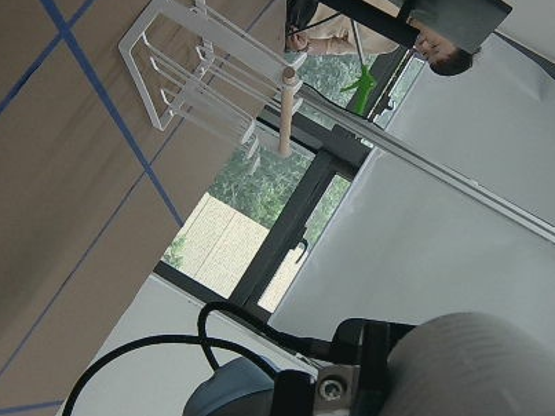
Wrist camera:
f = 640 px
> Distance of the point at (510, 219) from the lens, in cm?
135.6 centimeters
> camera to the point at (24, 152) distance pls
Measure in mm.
629 millimeters
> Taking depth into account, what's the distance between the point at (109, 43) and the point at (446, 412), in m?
0.550 meters
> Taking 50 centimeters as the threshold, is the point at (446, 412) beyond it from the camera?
no
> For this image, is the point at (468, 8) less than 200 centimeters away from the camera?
yes
